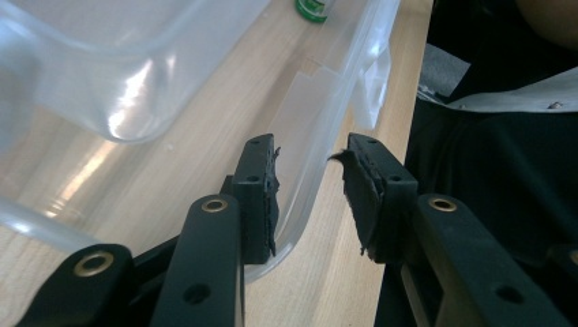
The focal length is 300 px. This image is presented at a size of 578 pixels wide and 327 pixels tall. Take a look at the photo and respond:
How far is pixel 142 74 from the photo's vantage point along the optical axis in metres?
0.21

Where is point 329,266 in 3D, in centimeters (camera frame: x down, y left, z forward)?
(6.8, -2.7, 19.7)

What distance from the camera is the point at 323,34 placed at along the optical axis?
11.47 inches

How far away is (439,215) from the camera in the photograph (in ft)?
0.21

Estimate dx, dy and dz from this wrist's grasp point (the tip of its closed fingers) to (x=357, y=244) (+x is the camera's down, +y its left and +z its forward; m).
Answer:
(0.055, -0.039, 0.099)

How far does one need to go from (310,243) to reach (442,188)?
161 millimetres

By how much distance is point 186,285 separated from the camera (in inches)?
1.86

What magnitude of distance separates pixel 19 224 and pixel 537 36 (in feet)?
1.69

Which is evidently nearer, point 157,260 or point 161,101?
point 157,260

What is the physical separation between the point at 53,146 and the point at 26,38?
0.270ft

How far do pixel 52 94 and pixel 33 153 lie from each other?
41mm

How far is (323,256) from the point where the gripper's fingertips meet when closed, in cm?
10.7

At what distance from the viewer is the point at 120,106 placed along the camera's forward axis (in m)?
0.19

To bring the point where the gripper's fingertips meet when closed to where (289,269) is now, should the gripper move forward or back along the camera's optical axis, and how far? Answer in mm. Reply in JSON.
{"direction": "forward", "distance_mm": 76}

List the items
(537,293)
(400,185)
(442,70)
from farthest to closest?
(442,70) → (400,185) → (537,293)

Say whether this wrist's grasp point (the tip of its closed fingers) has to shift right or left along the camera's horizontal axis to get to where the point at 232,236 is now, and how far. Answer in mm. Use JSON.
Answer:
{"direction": "left", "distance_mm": 21}

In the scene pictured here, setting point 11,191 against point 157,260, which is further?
point 11,191

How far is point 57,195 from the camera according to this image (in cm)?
16.2

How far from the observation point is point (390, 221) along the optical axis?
7.4 centimetres

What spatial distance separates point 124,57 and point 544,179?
33.7 centimetres

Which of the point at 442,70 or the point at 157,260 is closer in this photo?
the point at 157,260

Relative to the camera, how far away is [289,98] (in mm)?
243

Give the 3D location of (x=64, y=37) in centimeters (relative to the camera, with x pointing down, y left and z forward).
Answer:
(-8.7, 15.5, 20.2)

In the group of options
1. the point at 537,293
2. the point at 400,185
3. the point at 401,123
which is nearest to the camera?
the point at 537,293

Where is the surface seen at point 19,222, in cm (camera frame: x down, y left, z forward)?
(3.0, 13.9, 15.2)

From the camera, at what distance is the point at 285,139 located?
225 mm

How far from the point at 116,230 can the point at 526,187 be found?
0.30 metres
